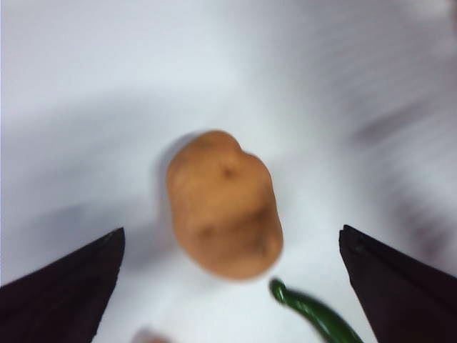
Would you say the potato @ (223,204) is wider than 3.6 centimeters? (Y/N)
Y
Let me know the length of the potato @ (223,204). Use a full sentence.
In real life, the potato @ (223,204) is about 9.1 centimeters long.
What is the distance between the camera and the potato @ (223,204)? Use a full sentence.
In this image, the depth of the potato @ (223,204) is roughly 17.9 centimeters.
